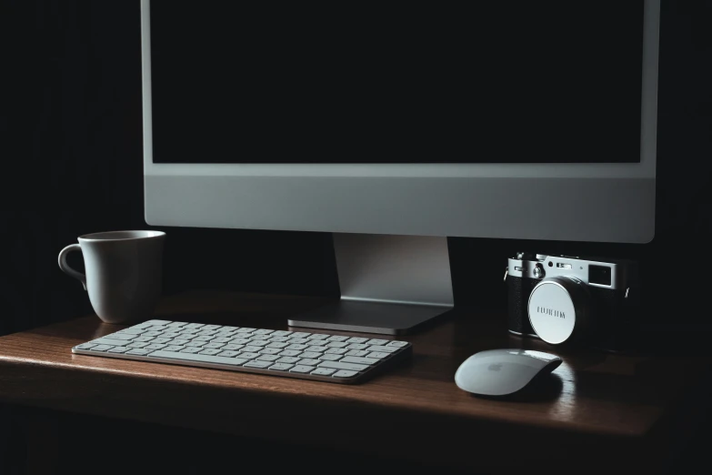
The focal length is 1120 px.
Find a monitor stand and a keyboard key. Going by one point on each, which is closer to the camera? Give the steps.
Monitor stand: pixel (386, 284), depth ≈ 109.8 cm
Keyboard key: pixel (199, 358), depth ≈ 86.2 cm
Compare the depths: 86.2 < 109.8
Closer to the camera: keyboard key
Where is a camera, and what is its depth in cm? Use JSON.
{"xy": [571, 298], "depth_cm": 91.7}
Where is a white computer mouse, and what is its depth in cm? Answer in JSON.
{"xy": [503, 370], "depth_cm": 78.7}
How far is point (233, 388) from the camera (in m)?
0.813
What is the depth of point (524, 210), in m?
0.956
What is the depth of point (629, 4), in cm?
92.0
